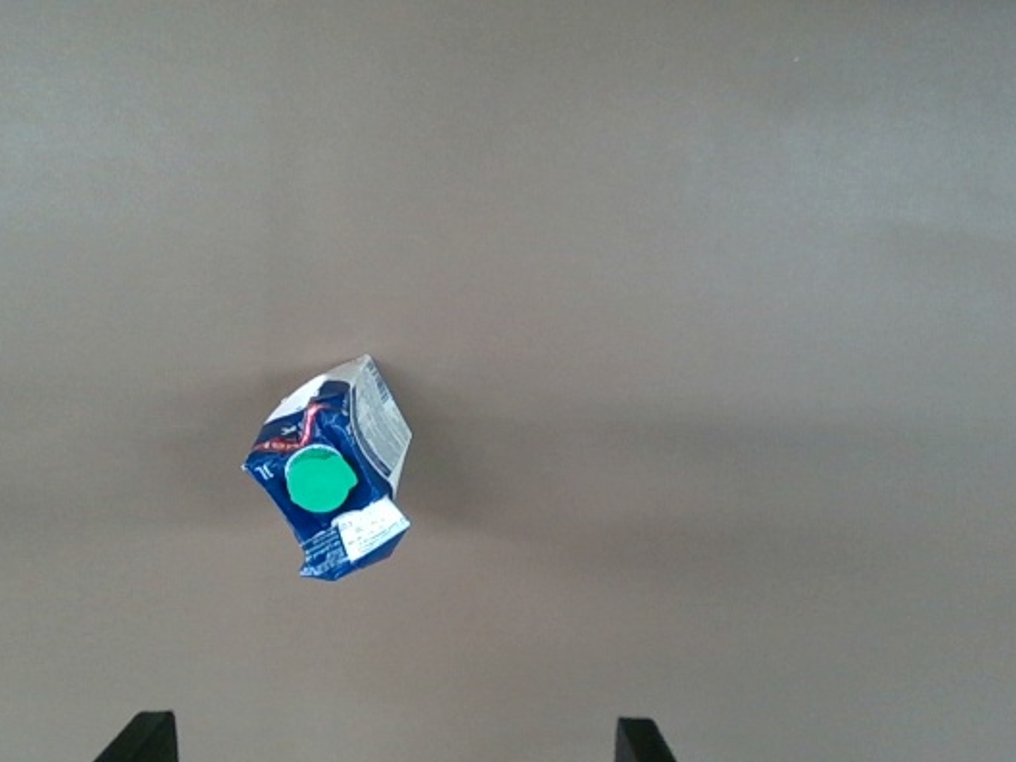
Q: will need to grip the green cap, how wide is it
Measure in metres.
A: 0.034
